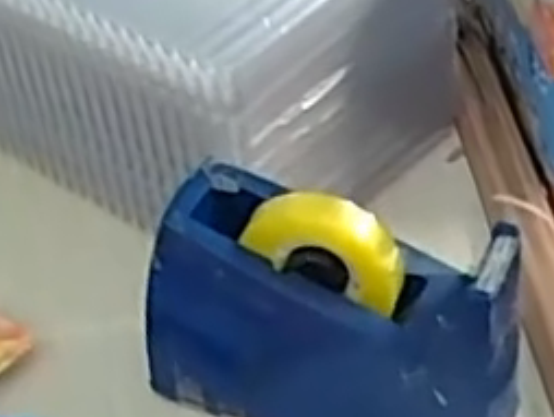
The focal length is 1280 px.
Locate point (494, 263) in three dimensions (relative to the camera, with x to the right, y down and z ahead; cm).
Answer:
(7.3, 1.8, 42.7)

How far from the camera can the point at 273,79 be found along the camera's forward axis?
496 millimetres

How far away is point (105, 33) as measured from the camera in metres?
0.504

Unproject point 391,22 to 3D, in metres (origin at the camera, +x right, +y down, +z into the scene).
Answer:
(0.049, -0.080, 0.547)

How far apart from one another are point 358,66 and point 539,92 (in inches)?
3.83

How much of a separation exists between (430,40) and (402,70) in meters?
0.022

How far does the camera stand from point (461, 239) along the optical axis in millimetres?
576

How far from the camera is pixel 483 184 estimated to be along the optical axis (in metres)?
0.576

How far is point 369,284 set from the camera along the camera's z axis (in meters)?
0.447

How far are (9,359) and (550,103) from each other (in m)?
0.261

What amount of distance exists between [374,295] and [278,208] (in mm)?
46

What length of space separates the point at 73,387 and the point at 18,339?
0.032 m

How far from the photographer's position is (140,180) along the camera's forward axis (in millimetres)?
555

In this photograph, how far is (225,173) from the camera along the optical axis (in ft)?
1.553

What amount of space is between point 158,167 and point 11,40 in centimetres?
9.1

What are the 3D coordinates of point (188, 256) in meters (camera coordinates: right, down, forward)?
(-0.032, 0.017, 0.456)

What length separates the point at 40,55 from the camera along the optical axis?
552 mm

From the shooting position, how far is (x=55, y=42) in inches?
21.11
